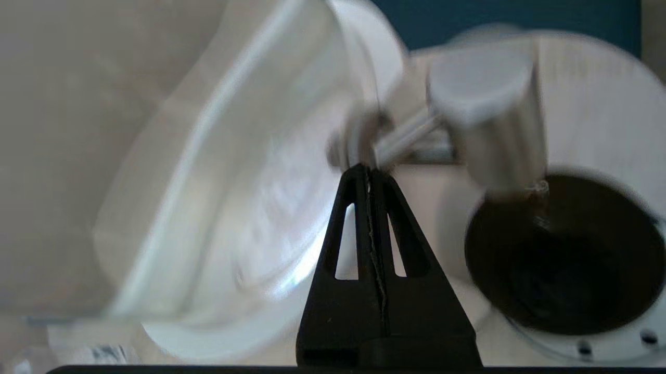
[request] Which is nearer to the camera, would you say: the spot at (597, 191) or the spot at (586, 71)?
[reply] spot at (597, 191)
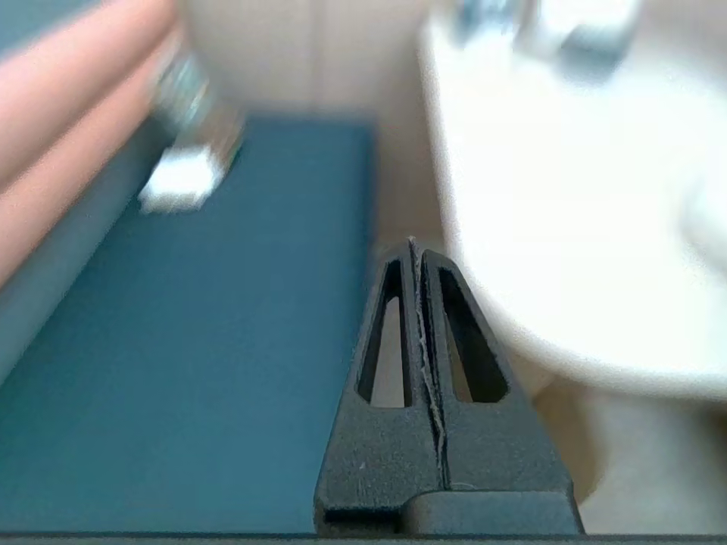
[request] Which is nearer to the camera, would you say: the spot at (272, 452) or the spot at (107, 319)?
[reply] spot at (272, 452)
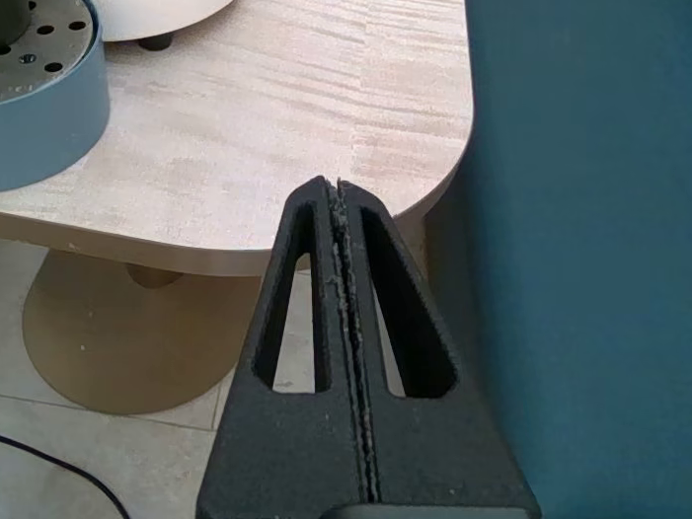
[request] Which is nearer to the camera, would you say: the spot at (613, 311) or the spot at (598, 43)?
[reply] spot at (613, 311)
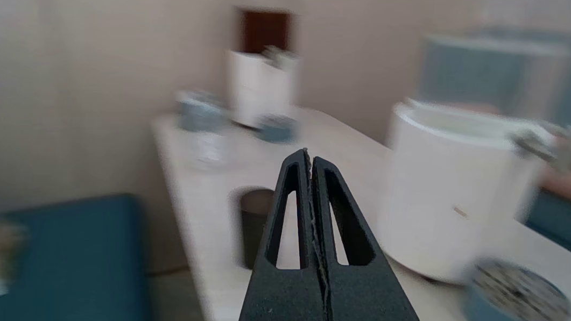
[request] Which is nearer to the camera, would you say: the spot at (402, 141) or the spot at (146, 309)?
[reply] spot at (402, 141)
